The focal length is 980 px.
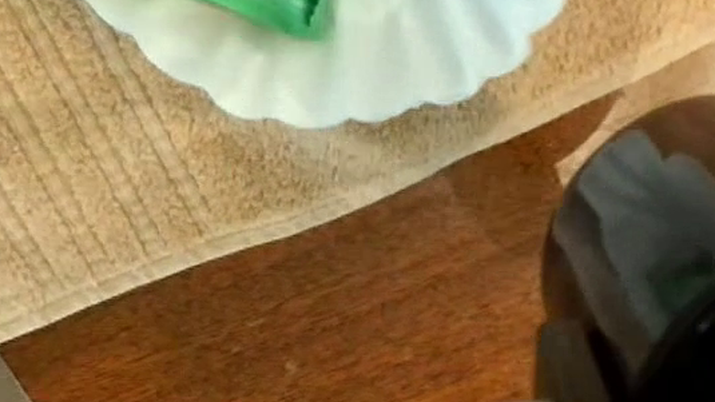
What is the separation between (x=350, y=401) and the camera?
37.0 cm

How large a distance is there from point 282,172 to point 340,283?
0.158ft

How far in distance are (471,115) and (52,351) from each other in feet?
0.57

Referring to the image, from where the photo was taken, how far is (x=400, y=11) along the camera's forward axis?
0.992ft

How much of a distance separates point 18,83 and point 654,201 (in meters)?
0.23

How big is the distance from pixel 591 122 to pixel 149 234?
0.16 meters

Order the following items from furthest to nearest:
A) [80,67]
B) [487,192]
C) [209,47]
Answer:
[487,192] > [80,67] > [209,47]

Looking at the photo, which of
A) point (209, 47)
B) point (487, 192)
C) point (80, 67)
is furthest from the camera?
point (487, 192)

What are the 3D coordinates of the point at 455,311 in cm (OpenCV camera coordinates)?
(3.6, 4.1, 36.0)

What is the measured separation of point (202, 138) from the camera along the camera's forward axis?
12.92 inches

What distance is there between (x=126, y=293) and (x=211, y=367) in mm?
42

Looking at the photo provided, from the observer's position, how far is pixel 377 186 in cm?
33.8

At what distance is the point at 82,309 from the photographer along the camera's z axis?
0.35 meters

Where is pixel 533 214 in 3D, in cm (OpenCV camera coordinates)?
(6.3, 0.5, 34.9)

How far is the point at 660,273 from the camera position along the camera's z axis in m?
0.15

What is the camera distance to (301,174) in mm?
334

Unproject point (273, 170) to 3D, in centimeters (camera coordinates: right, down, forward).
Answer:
(-2.8, -1.0, 33.4)

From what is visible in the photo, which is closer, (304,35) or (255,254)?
(304,35)

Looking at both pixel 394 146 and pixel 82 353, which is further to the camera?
pixel 82 353

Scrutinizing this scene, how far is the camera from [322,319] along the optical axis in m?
0.36

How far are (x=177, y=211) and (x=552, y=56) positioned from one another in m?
0.14

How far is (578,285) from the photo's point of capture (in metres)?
0.17

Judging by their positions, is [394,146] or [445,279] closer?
[394,146]
